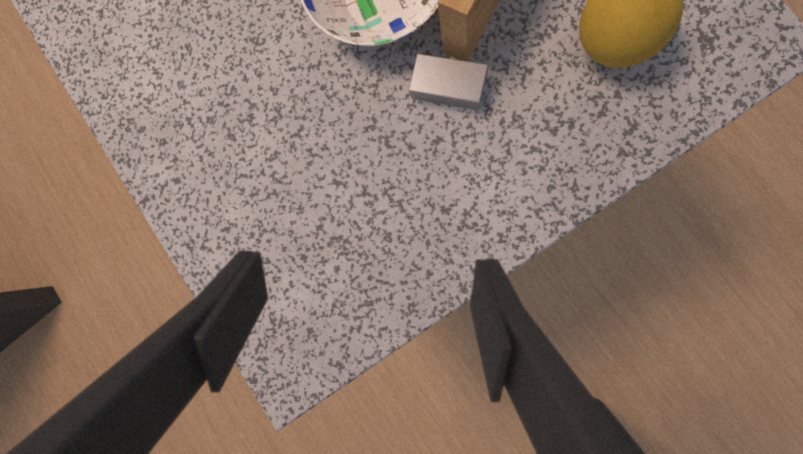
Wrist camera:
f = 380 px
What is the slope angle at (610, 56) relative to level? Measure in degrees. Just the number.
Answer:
82
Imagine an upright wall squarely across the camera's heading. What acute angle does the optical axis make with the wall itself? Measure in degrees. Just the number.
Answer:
10
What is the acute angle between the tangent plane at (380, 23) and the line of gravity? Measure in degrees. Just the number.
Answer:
90
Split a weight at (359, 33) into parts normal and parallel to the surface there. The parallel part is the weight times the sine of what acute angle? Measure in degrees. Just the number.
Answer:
45
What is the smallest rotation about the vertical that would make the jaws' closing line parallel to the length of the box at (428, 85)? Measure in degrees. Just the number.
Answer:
11
